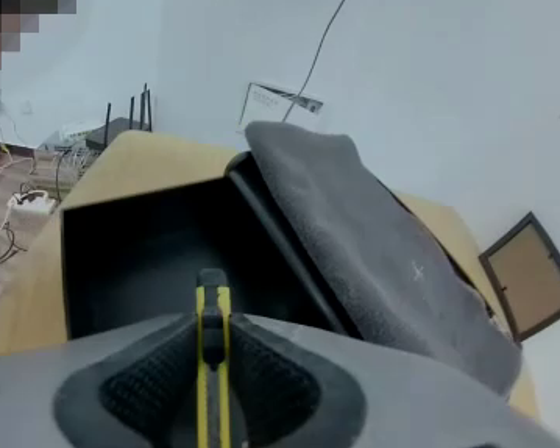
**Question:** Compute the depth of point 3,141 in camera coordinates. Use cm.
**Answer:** Roughly 70.4 cm from the viewpoint.

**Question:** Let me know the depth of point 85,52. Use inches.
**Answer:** I'd estimate 22.2 in.

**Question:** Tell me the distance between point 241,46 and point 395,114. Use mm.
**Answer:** The distance is about 581 mm.

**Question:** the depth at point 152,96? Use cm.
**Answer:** Estimated at 72.9 cm.

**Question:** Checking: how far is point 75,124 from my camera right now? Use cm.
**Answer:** Point 75,124 sits about 66.8 cm away.

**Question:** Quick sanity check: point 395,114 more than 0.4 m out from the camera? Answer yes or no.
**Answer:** yes

